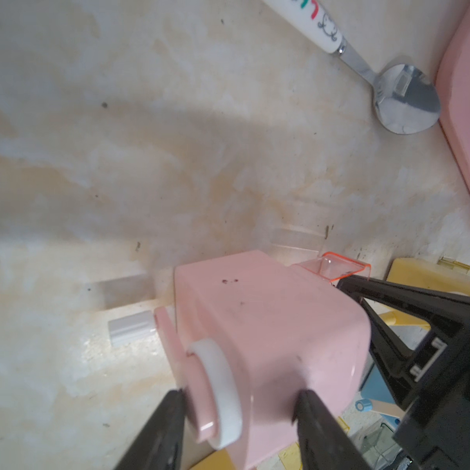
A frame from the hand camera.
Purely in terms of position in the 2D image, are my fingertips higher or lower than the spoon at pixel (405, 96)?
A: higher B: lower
B

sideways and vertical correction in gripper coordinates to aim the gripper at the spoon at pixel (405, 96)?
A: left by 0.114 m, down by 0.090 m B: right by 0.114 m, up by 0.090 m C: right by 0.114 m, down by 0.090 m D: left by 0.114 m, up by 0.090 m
B

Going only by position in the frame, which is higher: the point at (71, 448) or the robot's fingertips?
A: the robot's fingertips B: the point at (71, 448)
A

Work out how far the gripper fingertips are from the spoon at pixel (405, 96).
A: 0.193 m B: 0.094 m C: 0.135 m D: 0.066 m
A

